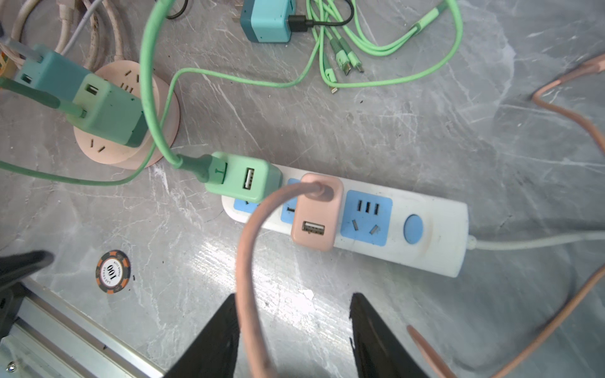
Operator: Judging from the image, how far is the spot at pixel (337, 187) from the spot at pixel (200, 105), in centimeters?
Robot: 18.3 centimeters
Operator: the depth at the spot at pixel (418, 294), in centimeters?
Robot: 17.5 centimeters
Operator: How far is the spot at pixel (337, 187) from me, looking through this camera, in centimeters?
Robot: 12.0 centimeters
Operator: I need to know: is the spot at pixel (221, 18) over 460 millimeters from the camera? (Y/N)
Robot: N
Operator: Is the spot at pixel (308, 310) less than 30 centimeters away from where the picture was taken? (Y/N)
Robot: Y
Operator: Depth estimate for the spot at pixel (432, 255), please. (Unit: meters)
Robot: 0.151 meters
